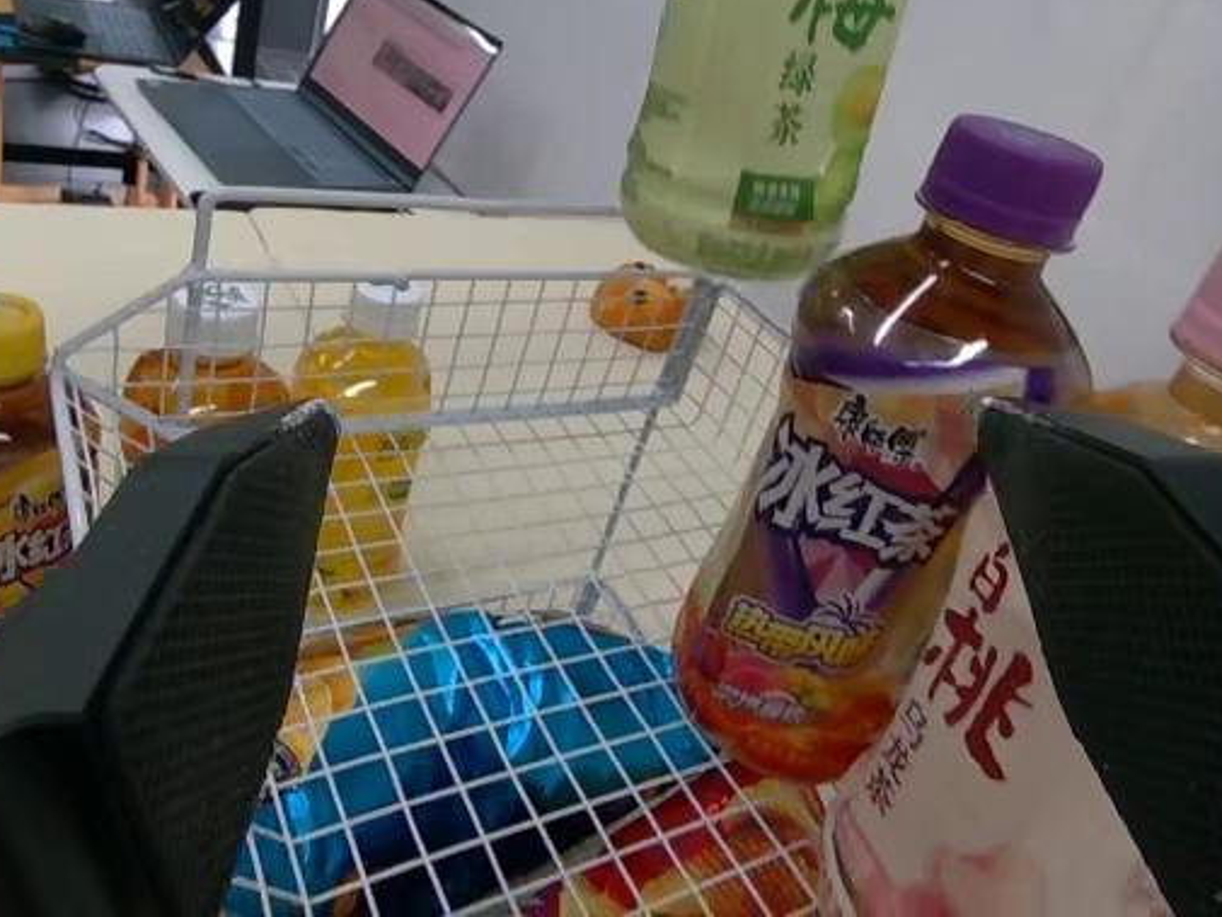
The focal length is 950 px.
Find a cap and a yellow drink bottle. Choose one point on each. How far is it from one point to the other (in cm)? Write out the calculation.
Cap: pixel (1012, 180), depth ≈ 19.2 cm
Yellow drink bottle: pixel (369, 366), depth ≈ 37.1 cm
Difference across the image ≈ 17.8 cm
Depth difference = 37.1 − 19.2 = 17.9 cm
Distance = √(difference across the image² + depth difference²) = √(17.8² + 17.9²) = 25.2 cm
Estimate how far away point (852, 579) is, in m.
0.216
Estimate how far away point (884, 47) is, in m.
0.213
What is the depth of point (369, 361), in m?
0.371
